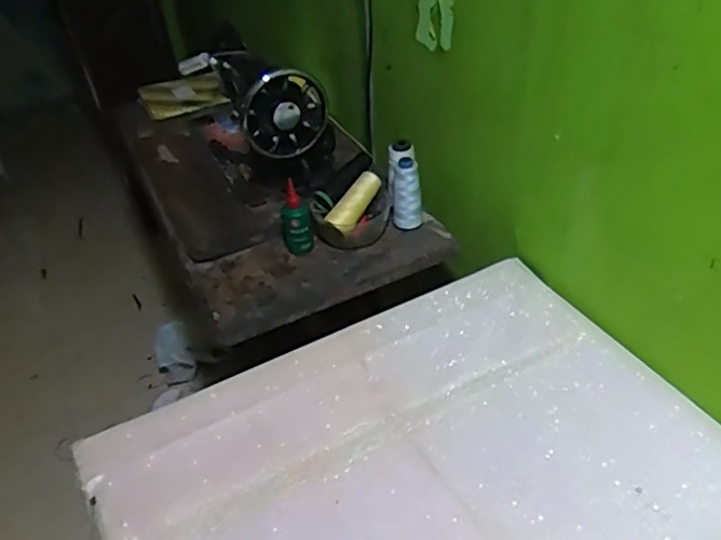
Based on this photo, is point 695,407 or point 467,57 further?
point 467,57

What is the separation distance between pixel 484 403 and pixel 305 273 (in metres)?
0.338

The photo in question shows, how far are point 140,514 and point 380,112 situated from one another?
2.315ft

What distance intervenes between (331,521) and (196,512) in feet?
0.453

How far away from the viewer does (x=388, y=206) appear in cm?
91.5

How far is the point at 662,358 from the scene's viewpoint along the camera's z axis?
684 millimetres

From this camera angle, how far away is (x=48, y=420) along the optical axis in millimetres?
1641

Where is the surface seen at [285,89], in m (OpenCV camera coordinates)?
(-0.106, -0.257, 0.862)

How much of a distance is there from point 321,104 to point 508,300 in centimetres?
40.7

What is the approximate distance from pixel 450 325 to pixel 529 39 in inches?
13.63

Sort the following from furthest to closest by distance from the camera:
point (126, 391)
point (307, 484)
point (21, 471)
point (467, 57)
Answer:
1. point (126, 391)
2. point (21, 471)
3. point (467, 57)
4. point (307, 484)

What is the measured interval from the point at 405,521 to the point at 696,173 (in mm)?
427

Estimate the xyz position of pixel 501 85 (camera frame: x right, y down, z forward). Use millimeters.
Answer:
(173, -227, 747)

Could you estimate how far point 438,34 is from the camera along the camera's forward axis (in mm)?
836

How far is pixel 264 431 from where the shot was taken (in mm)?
671

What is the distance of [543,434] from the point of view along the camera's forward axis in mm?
641

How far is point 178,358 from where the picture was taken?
1622 mm

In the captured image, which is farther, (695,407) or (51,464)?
(51,464)

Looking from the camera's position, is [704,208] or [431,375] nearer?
[704,208]

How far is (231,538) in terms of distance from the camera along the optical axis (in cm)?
59.3

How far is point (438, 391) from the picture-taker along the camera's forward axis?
0.698 metres

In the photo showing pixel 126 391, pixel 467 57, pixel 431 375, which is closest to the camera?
pixel 431 375

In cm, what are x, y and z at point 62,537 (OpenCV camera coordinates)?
(-66.9, 59.9, 136.0)
